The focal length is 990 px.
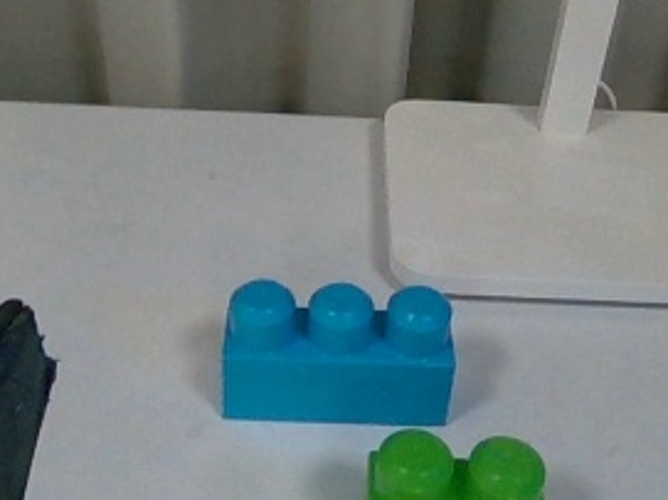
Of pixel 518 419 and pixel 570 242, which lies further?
pixel 570 242

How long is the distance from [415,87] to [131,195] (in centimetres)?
24.4

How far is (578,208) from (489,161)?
0.061m

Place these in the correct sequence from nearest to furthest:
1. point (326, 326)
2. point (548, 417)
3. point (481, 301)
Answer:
point (326, 326), point (548, 417), point (481, 301)

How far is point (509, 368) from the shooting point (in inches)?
18.51

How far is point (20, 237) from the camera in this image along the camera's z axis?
1.745 ft

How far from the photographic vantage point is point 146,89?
0.684m

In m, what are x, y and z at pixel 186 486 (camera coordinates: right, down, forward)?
(-0.060, 0.095, 0.409)

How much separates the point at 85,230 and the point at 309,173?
13.6 centimetres

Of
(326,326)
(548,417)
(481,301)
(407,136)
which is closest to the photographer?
(326,326)

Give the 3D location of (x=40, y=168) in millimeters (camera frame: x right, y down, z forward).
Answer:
(-173, -48, 581)

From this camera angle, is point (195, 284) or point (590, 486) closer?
point (590, 486)

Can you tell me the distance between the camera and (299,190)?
57.8 centimetres

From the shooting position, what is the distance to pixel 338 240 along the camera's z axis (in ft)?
1.789

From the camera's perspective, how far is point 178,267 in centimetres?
51.9

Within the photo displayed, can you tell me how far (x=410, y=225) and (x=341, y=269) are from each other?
44 mm

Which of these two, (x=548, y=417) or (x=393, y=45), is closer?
(x=548, y=417)

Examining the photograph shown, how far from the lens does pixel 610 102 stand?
2.177ft

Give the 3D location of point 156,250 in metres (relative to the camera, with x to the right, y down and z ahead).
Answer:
(-0.094, -0.001, 0.529)

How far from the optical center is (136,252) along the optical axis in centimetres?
52.7

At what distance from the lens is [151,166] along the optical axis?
589 millimetres

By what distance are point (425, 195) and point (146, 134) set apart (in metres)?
0.185

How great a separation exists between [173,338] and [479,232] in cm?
16.8
